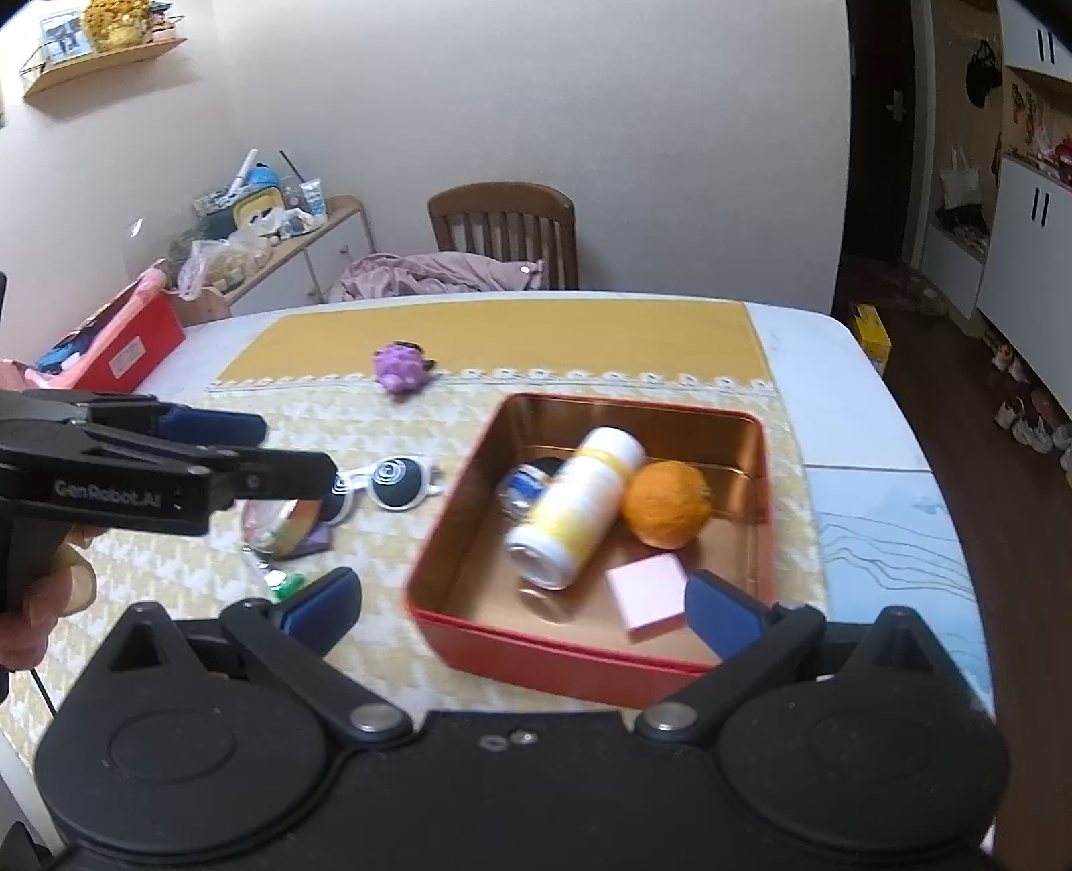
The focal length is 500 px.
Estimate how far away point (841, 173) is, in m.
0.899
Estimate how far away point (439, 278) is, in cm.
110.6
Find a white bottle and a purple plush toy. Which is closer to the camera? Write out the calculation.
White bottle: at (575, 512), depth ≈ 28.3 cm
Purple plush toy: at (400, 367), depth ≈ 46.1 cm
Comparison: 28.3 < 46.1
Answer: white bottle
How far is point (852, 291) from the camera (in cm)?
198.0
